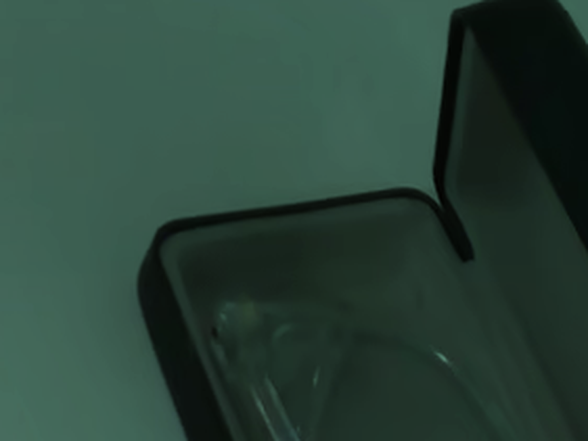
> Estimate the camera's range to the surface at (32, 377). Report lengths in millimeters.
205
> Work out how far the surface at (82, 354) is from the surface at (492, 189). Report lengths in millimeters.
73
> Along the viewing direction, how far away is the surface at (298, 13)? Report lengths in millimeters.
271
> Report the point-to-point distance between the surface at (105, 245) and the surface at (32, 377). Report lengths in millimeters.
29
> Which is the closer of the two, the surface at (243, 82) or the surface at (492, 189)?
surface at (492, 189)
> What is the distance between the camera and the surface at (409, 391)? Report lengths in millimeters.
218
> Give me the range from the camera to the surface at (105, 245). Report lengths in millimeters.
223
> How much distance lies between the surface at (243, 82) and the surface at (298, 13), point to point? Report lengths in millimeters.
25
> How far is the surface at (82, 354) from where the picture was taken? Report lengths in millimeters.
210
